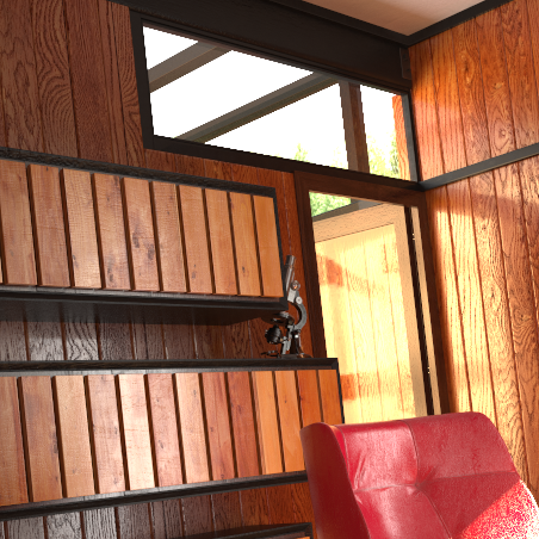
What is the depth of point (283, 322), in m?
3.364
